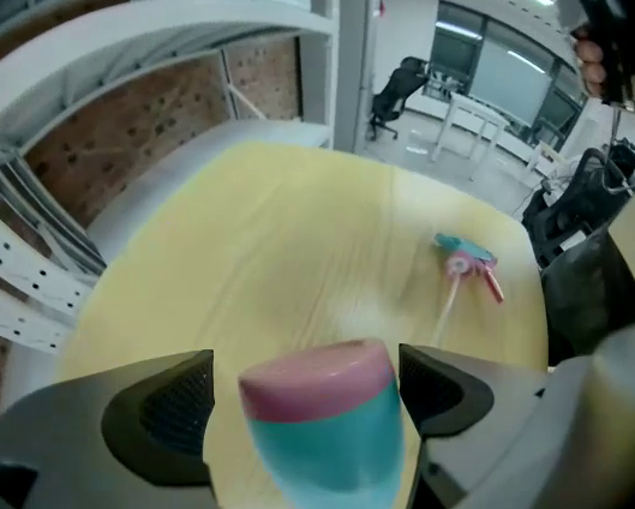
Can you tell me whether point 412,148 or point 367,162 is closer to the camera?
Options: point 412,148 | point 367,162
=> point 367,162
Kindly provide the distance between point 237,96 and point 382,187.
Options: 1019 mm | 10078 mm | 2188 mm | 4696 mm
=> 1019 mm
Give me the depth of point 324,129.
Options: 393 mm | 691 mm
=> 691 mm
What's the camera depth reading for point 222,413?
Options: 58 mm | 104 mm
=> 104 mm
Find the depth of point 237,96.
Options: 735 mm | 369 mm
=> 735 mm
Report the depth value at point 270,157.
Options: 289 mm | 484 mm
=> 289 mm
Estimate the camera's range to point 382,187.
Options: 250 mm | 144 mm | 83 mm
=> 250 mm
